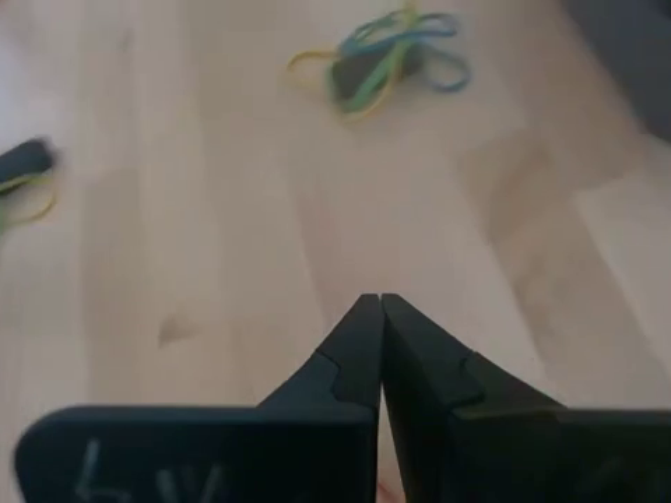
Prompt: Estimate depth: pixel (141,273). Use centimeters.
Response: It's about 27.5 cm away.

Prompt: Along the viewing direction, how far away is pixel (624,239), in centimeters?
Response: Approximately 22.1 cm.

Prompt: Say how far the table @ (368,231) is from pixel (141,273). Use centimeters.
Response: Best guess: 14.0 cm.

Prompt: depth of the table @ (368,231)
Use centimeters.
Response: The camera is 25.3 cm from the table @ (368,231).

Prompt: Tell me the distance from the viewpoint to pixel (65,232). Use centimeters.
Response: 30.0 cm from the camera.

Prompt: Check which of pixel (234,172) and pixel (587,236) is farther from the camera.
Response: Pixel (234,172) is deeper.

